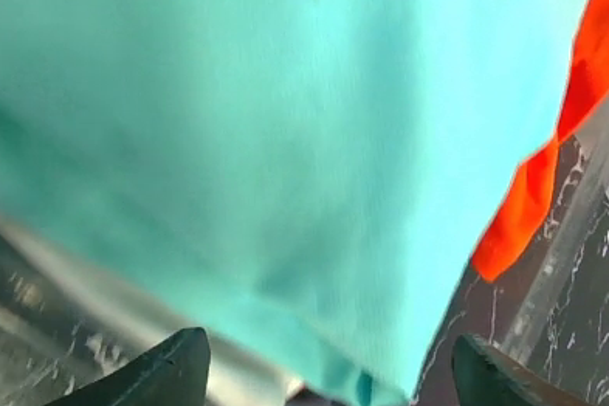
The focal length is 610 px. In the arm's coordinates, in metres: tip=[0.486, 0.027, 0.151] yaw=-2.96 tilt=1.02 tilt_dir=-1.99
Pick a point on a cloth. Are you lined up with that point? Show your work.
Cloth: pixel (268, 106)
Spot straight below the gripper: (215, 319)
Error right in the picture ≈ -0.001 m
Error up in the picture ≈ 0.062 m
Picture right, in the arm's axes = (cos(yaw), sin(yaw)) = (cos(-2.96), sin(-2.96)) = (-0.984, -0.181)
Picture up, in the arm's axes = (-sin(yaw), cos(yaw)) = (0.181, -0.984)
Move = error right × picture right + error up × picture up = -0.001 × (-0.984, -0.181) + 0.062 × (0.181, -0.984) = (0.012, -0.061) m
Target = tip + move = (0.486, 0.027) + (0.012, -0.061) = (0.498, -0.034) m
Distance to move = √(0.012² + (-0.061)²) = 0.062 m
Lined up (within 0.02 m)? 0.062 ≥ 0.02, so no
